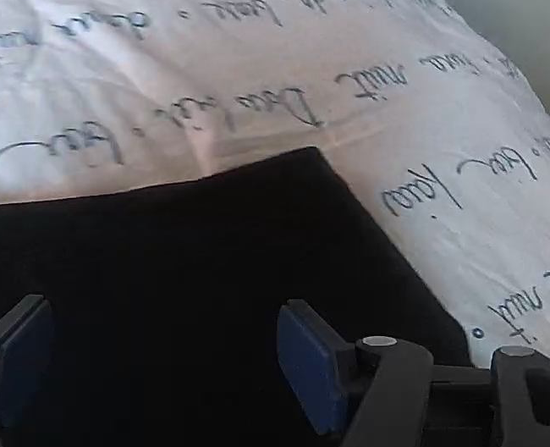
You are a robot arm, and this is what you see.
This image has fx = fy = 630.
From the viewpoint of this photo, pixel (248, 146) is 25.7 centimetres away.
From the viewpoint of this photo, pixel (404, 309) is 21.0 centimetres away.
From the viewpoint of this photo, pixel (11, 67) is 24.4 centimetres away.
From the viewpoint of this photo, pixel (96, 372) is 16.4 centimetres away.
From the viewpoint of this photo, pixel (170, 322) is 18.2 centimetres away.
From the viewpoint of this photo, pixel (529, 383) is 9.3 centimetres away.
